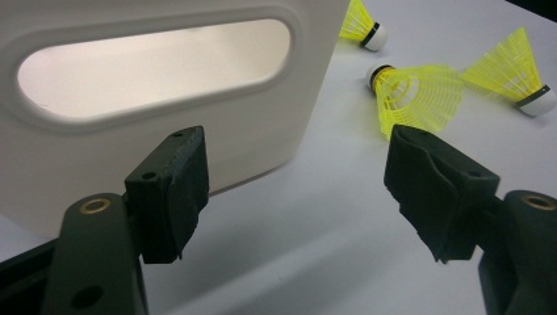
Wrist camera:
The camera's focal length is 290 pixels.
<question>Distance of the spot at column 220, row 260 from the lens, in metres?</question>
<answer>The camera is 0.152 metres from the spot at column 220, row 260.</answer>
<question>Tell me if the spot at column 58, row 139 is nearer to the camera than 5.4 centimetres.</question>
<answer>No.</answer>
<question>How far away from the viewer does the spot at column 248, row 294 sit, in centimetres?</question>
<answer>It's 14.3 centimetres away.</answer>
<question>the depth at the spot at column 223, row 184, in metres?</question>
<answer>I'd estimate 0.176 metres.</answer>
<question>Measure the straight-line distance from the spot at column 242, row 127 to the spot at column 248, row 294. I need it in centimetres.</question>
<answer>Close to 8.4 centimetres.</answer>
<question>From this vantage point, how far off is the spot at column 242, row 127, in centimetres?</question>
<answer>The camera is 13.9 centimetres from the spot at column 242, row 127.</answer>
